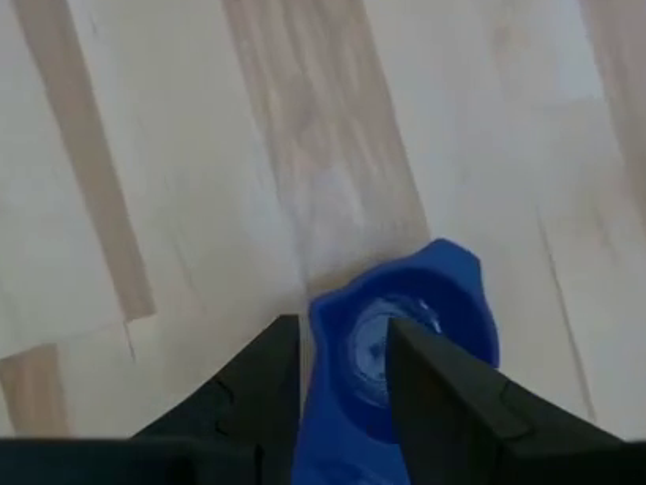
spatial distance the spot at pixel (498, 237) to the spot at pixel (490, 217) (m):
0.007
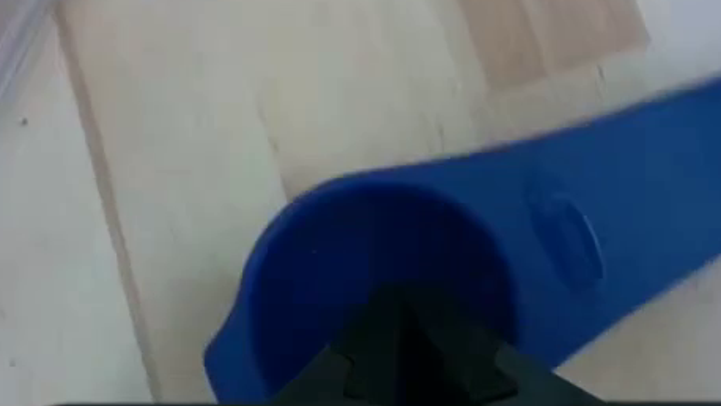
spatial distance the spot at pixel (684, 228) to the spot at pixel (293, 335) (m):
0.079
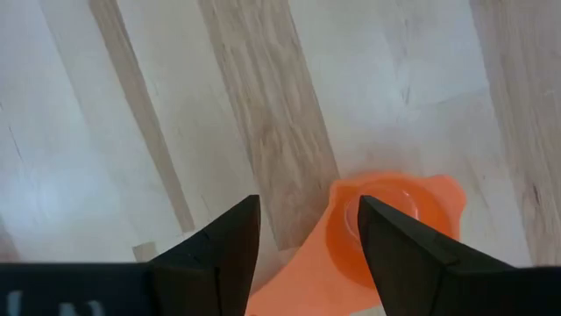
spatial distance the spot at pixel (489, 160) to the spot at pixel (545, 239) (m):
0.053
